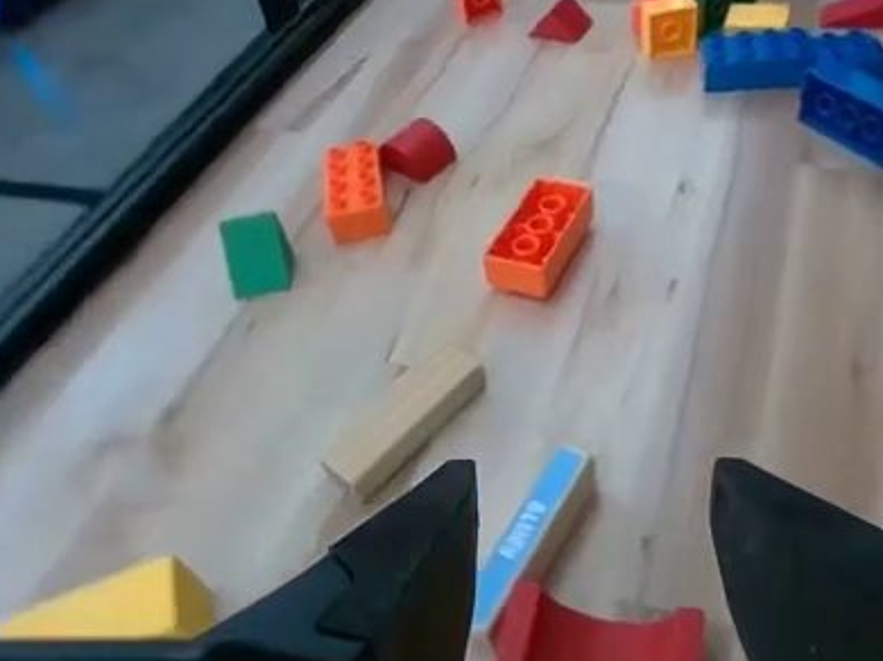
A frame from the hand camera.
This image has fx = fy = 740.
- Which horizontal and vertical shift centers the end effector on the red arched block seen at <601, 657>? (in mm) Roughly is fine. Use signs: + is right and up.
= [+14, -110]
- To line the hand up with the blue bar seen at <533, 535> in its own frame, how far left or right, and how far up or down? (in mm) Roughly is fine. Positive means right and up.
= [-8, -82]
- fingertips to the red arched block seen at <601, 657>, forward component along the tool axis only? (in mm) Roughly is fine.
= 90
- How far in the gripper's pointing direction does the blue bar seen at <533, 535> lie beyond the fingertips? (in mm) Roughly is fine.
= 118
